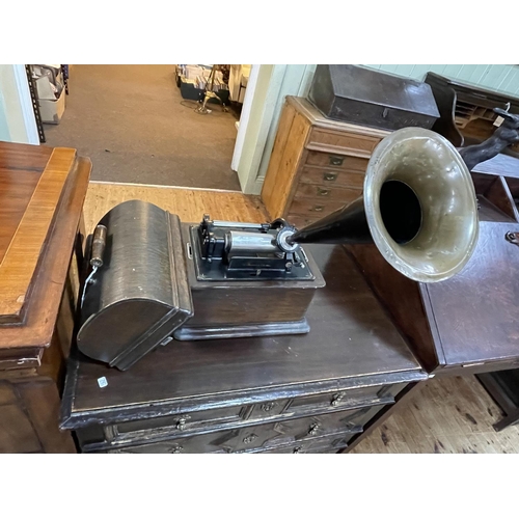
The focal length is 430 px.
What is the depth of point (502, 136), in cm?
101.9
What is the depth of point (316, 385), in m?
0.752
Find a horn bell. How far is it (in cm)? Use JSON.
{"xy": [410, 207], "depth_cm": 76.3}
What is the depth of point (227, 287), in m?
0.702
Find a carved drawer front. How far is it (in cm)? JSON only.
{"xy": [265, 435], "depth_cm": 89.6}
